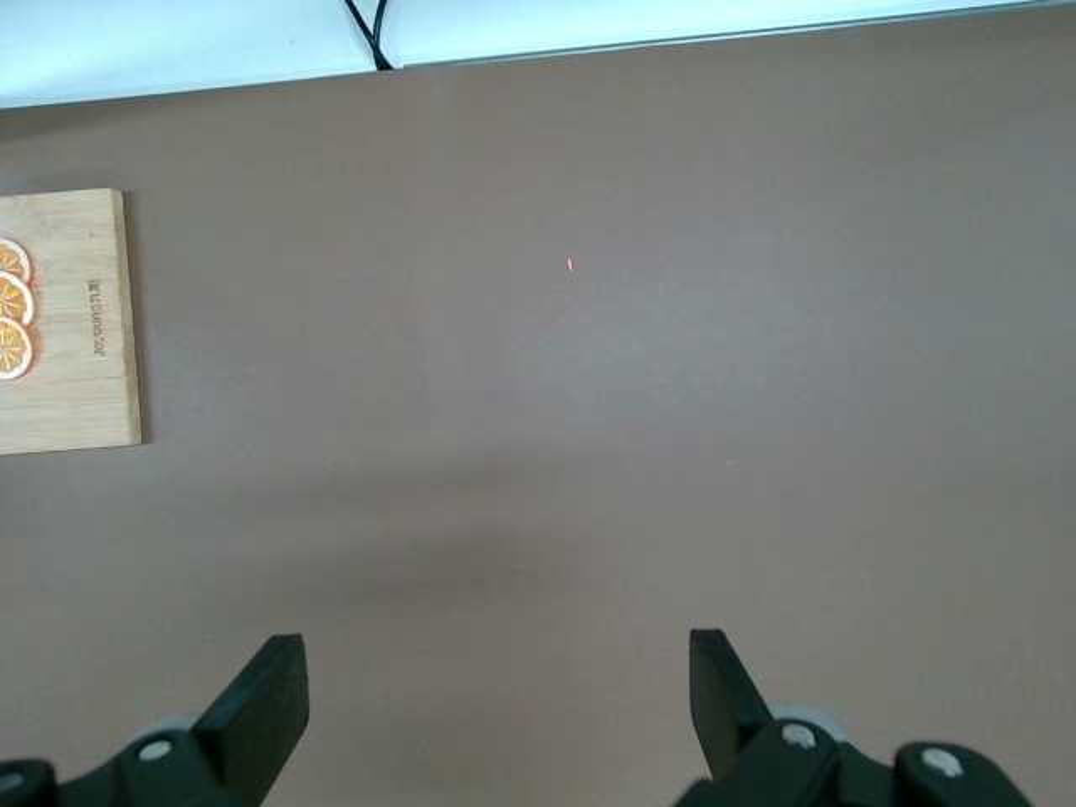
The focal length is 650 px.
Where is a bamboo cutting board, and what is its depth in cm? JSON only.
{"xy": [69, 382], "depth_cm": 59.8}
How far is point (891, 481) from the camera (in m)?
0.586
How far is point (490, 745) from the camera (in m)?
0.609
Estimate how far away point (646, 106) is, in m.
0.584
